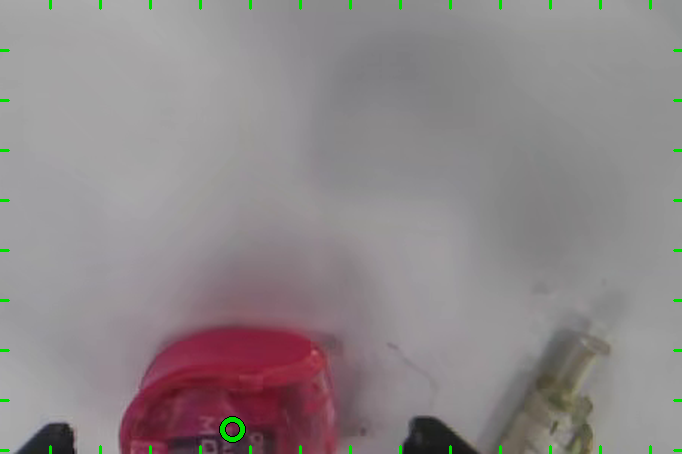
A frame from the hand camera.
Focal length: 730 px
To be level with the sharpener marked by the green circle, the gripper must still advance 1 cm.
